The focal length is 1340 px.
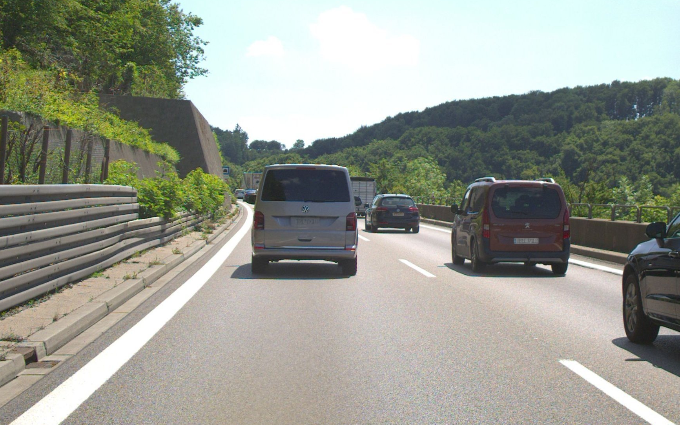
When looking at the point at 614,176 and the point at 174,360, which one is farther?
the point at 614,176

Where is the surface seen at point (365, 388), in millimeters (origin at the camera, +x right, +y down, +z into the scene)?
(192, 1333, 10274)

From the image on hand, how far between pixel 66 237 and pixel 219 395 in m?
6.92

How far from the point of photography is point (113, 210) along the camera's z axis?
67.1ft

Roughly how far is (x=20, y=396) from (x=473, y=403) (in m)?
3.27

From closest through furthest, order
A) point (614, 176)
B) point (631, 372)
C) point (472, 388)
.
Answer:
point (472, 388) → point (631, 372) → point (614, 176)

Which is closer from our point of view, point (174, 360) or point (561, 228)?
point (174, 360)

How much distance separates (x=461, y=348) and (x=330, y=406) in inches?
143

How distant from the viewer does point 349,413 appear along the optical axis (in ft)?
29.7

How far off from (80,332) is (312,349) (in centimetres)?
238

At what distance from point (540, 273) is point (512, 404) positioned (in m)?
16.1

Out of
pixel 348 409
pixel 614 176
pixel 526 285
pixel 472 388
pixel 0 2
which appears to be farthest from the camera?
pixel 0 2

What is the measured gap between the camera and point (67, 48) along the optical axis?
7396 centimetres

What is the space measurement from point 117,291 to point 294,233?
522cm

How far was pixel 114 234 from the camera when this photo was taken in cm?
2063

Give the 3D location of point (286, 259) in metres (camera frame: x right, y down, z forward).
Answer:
(-0.91, 0.79, 22.80)

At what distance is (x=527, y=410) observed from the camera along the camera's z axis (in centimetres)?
952

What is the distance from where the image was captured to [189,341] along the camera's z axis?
43.6 feet

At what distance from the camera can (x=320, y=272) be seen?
79.1 ft

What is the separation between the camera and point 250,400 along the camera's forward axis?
9763 mm

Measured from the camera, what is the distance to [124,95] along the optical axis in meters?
66.1

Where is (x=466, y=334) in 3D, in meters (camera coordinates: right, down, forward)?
(1.33, 1.28, 14.16)

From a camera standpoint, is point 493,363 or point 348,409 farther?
point 493,363
